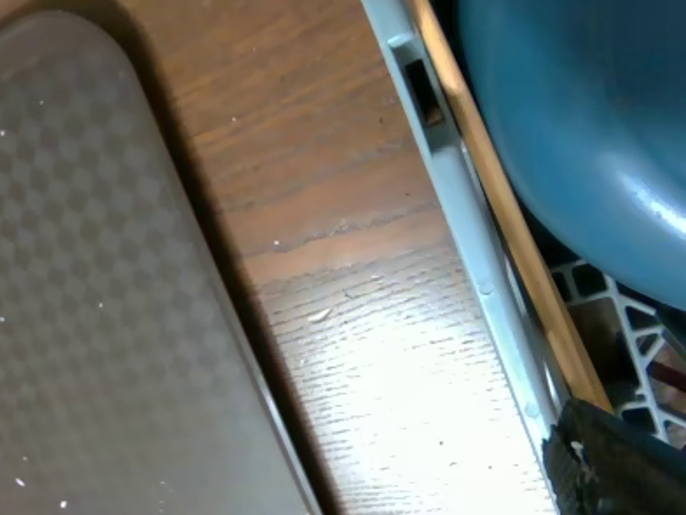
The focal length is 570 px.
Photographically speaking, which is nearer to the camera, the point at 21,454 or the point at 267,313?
the point at 267,313

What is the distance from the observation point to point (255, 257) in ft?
0.928

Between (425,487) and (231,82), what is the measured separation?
8.98 inches

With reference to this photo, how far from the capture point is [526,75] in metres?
0.155

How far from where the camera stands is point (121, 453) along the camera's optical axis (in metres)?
0.336

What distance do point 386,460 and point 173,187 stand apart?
180mm

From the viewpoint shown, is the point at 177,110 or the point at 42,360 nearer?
the point at 177,110

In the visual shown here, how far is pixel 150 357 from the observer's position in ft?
1.018

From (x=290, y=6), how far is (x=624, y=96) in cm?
15.0

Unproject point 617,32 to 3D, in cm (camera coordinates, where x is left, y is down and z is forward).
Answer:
(-6.4, -5.4, 14.3)

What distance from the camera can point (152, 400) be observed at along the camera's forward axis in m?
0.319

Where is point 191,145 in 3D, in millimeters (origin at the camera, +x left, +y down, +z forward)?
(75, -55, 271)

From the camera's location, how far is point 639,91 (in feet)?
0.477

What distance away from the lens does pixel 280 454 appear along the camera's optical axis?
0.314 metres

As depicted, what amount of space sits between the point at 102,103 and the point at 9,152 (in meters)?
0.067

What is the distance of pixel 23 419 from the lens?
345mm

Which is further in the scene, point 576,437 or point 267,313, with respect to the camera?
point 267,313
